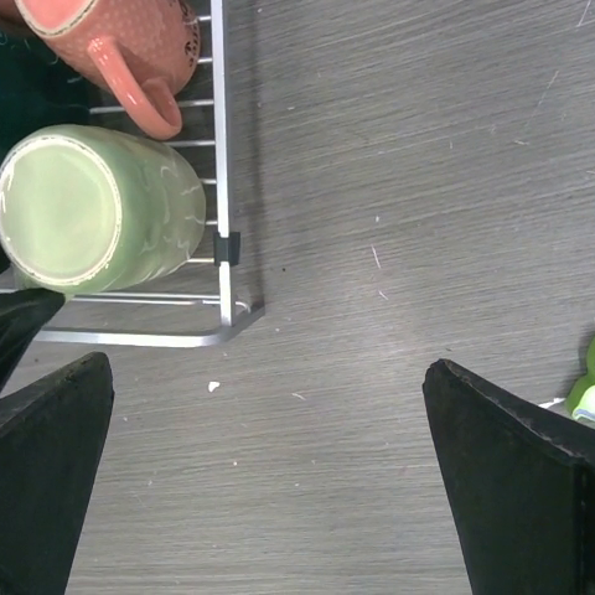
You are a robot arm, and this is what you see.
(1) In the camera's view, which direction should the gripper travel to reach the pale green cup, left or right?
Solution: left
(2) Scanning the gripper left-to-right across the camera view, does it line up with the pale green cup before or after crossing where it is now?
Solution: before
